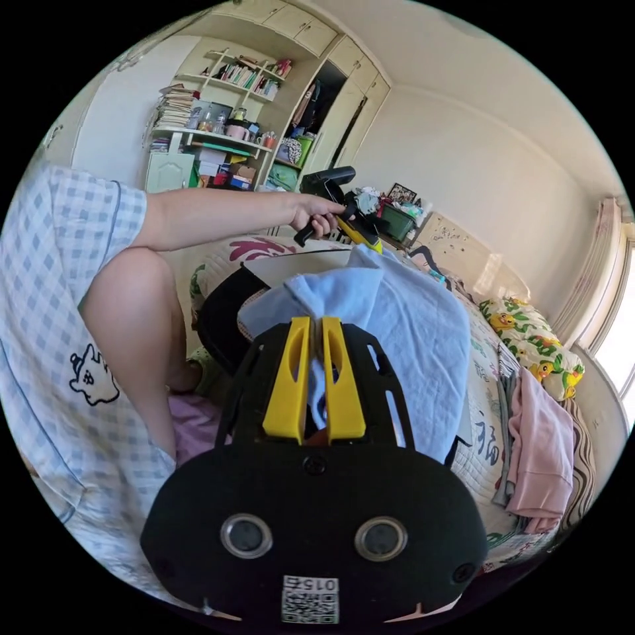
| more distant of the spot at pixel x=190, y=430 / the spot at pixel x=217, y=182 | the spot at pixel x=217, y=182 |
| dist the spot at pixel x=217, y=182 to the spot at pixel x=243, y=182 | 35 centimetres |
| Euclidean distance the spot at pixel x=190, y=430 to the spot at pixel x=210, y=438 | 5 centimetres |
